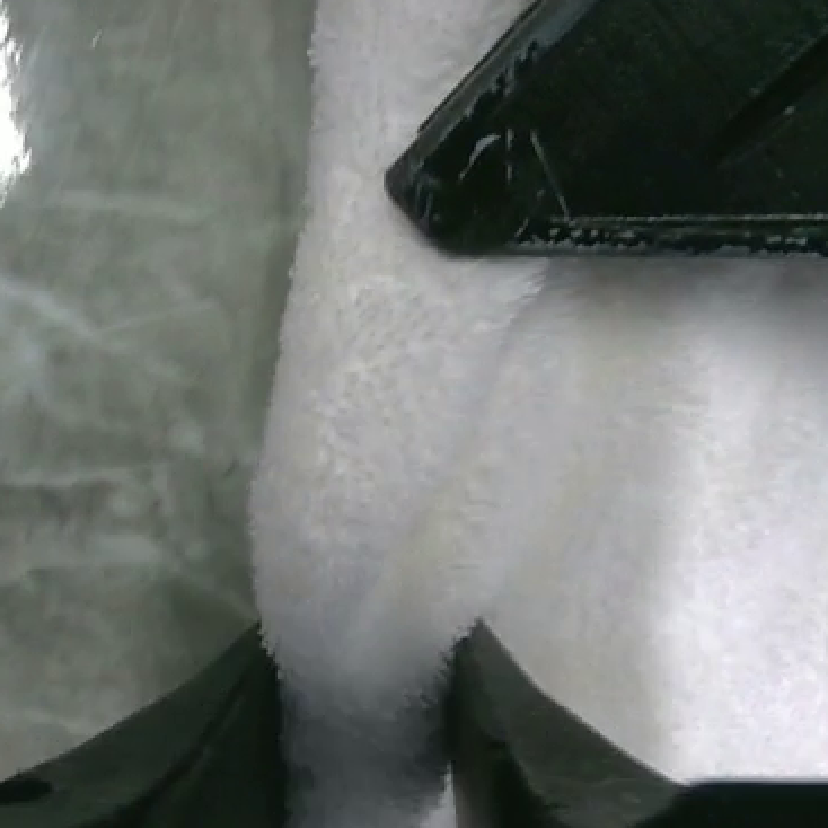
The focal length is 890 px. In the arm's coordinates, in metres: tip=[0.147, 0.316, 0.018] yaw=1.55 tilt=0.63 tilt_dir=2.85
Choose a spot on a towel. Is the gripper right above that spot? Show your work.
Towel: at (772, 508)
Spot straight below the gripper: (370, 631)
Error right in the image ≈ 0.064 m
Error up in the image ≈ 0.021 m
Image right, in the arm's axes = (cos(yaw), sin(yaw)) = (cos(1.55), sin(1.55)) = (0.021, 1.000)
Image up, in the arm's axes = (-sin(yaw), cos(yaw)) = (-1.000, 0.021)
Move = error right × image right + error up × image up = 0.064 × (0.021, 1.000) + 0.021 × (-1.000, 0.021) = (-0.020, 0.064) m
New position = tip + move = (0.147, 0.316) + (-0.020, 0.064) = (0.127, 0.380) m
Distance to move = √((-0.020)² + 0.064²) = 0.067 m
Lined up (within 0.02 m)? 0.067 ≥ 0.02, so no
